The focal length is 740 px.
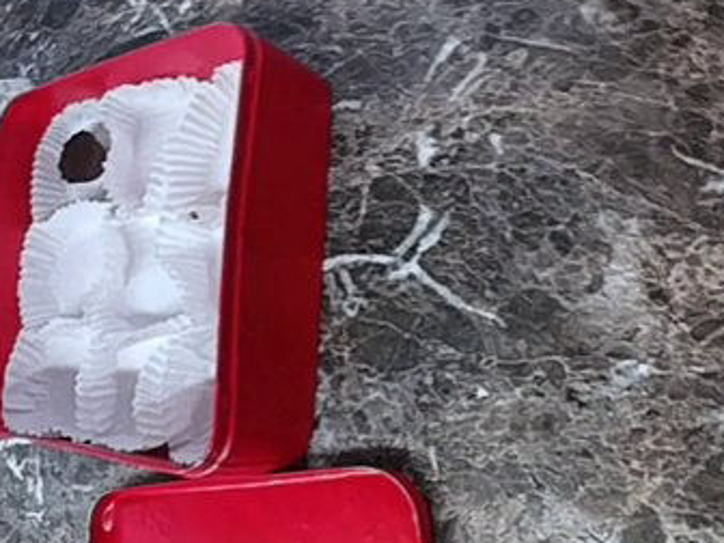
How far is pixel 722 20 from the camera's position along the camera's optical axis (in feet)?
0.798

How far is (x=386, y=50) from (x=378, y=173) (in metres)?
0.057

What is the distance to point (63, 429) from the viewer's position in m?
0.335

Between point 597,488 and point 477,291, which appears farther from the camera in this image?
point 477,291

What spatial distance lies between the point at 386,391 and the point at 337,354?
0.091 feet

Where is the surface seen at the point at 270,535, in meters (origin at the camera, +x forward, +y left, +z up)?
(0.300, 0.038, -0.113)

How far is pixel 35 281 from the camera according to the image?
37.6 centimetres

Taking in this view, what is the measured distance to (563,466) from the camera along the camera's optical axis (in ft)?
0.814

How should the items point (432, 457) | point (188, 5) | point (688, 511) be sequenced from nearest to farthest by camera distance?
point (688, 511) < point (432, 457) < point (188, 5)

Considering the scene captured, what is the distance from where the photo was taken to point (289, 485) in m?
0.300

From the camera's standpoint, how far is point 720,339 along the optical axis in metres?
0.229

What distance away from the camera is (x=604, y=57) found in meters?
0.265

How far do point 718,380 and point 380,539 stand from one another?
0.458 feet

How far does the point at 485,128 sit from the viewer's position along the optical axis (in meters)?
0.286

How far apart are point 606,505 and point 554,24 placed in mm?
182

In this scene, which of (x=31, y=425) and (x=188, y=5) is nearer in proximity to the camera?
(x=31, y=425)

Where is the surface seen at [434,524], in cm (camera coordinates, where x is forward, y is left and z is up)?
(26.8, -2.8, -9.5)

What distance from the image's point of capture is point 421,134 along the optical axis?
0.301 meters

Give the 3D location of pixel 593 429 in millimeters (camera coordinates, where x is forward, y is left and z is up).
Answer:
(246, -81, -54)

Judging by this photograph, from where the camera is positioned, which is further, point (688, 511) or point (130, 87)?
point (130, 87)

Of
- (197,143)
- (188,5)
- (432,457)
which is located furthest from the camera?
(188,5)

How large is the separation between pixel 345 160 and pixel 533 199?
0.285 ft

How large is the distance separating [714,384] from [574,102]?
0.115 m
